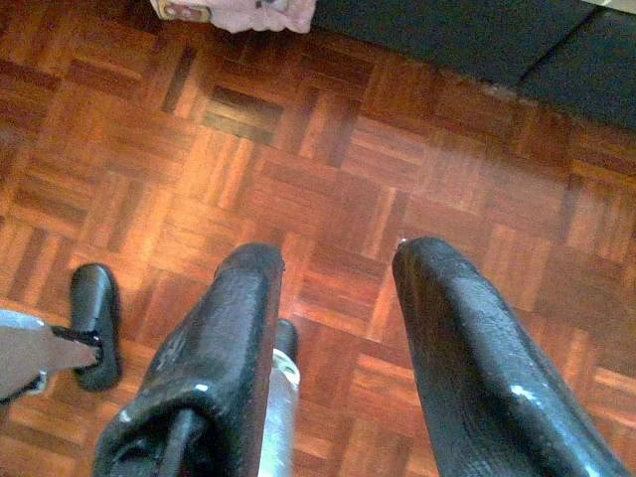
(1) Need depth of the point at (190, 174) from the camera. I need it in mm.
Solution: 691
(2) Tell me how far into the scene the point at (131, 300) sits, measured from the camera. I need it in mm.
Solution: 668
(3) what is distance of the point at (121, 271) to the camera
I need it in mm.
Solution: 671
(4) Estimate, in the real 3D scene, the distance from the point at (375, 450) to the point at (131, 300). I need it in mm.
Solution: 480
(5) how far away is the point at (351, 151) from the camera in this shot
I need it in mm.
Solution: 708
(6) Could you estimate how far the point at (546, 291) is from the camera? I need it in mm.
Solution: 699
